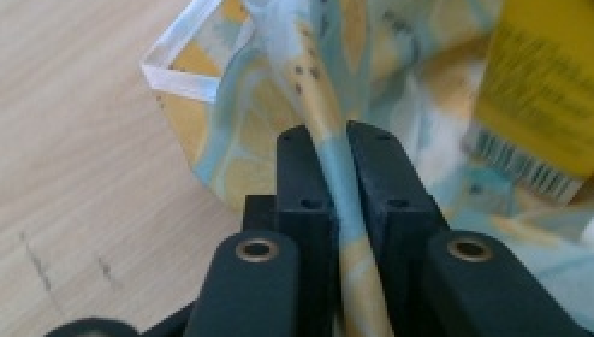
Q1. Depth estimate for the surface at (462, 265), please. Use cm.
A1. 6.8 cm.

Q2. Where along the depth axis is the surface at (27, 8), counting from the camera (cm)?
A2. 26.2 cm.

Q3. Please tell me the depth of the surface at (523, 176) as seen from the camera. Use cm.
A3. 17.4 cm.

Q4. Can you tell how far the surface at (352, 256) is from the camera (cm)?
A4. 7.9 cm.

Q5. 50 cm: is the surface at (109, 119) farther than that from the camera? Answer yes or no.
A5. No.

